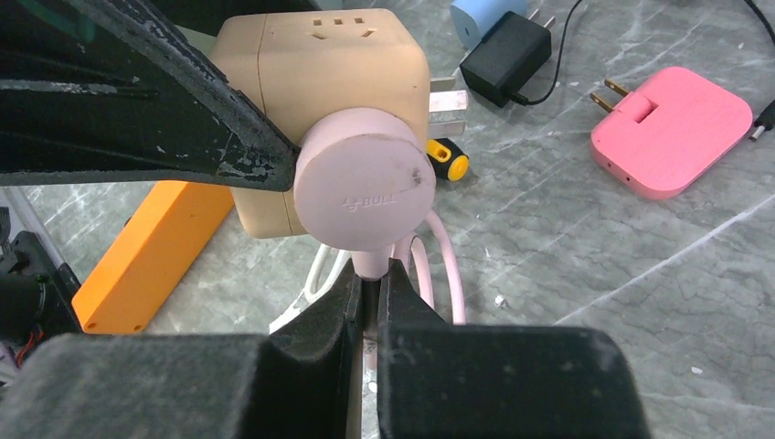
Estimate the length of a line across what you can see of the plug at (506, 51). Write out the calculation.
Real size ~ 4.0 cm
Edge pixels: (484, 39), (537, 68)
Apparent size = sqrt((537 - 484)**2 + (68 - 39)**2) = 60 px
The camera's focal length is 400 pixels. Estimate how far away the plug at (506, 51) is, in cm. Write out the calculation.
Depth = focal length * real size / apparent size = 400 * 4.0 / 60 = 26.7 cm
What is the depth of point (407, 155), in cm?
9.5
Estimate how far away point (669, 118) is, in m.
0.211
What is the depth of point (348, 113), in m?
0.098
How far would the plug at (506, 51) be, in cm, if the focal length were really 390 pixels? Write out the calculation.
Depth = focal length * real size / apparent size = 390 * 4.0 / 60 = 26.0 cm
